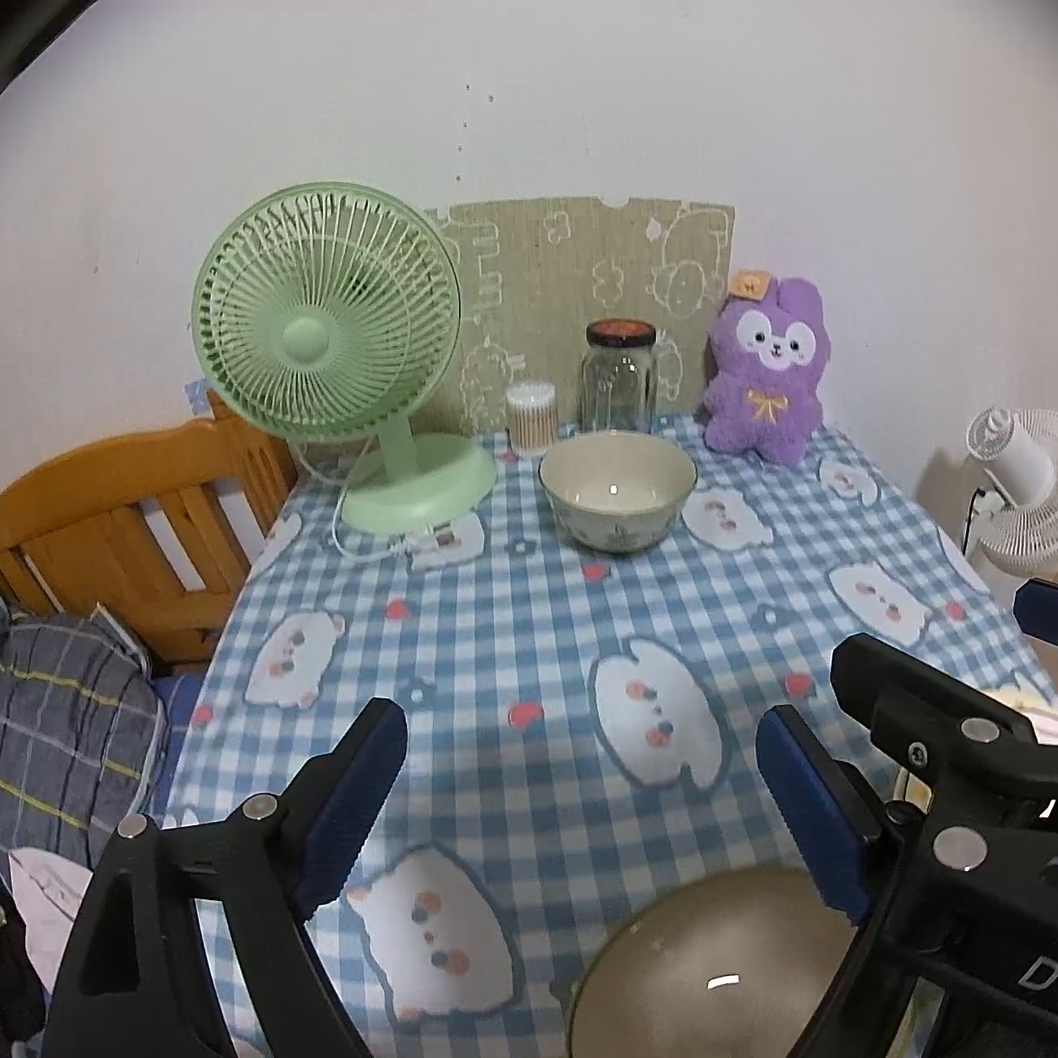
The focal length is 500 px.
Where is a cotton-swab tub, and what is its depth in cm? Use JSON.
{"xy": [533, 417], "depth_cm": 50.5}
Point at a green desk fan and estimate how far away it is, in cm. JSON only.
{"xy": [330, 359], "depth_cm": 29.3}
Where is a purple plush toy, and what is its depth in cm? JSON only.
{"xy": [769, 371], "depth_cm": 47.6}
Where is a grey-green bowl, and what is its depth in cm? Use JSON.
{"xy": [704, 969], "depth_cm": 13.3}
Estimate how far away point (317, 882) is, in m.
0.064
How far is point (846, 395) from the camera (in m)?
0.616
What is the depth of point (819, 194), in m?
0.422
